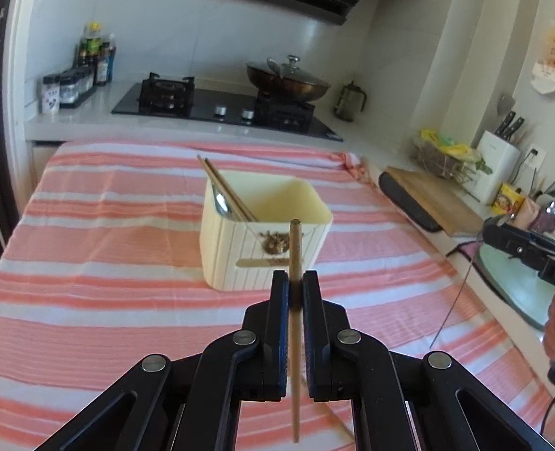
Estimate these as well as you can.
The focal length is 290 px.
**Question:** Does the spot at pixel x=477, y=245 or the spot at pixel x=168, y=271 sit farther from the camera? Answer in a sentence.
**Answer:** That would be the spot at pixel x=477, y=245.

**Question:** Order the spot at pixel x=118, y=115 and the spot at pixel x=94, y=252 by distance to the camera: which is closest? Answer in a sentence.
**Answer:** The spot at pixel x=94, y=252 is closer to the camera.

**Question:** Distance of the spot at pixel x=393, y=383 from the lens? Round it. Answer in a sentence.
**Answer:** It's about 6 centimetres away.

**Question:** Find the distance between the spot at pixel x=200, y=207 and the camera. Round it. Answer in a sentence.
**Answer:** I'd say 53 centimetres.

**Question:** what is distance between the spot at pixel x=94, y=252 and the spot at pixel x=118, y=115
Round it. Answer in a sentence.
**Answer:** That's roughly 47 centimetres.

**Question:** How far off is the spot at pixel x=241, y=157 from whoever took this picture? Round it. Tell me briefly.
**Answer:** Maybe 73 centimetres.

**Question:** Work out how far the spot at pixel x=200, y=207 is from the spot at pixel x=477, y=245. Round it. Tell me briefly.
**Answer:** 61 centimetres

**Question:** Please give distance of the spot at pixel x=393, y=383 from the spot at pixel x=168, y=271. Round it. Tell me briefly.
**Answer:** Best guess: 38 centimetres.

